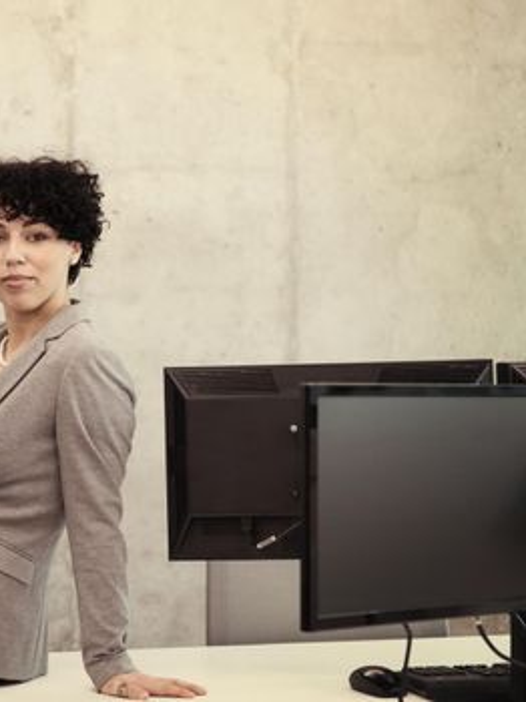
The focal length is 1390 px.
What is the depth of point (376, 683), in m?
2.264
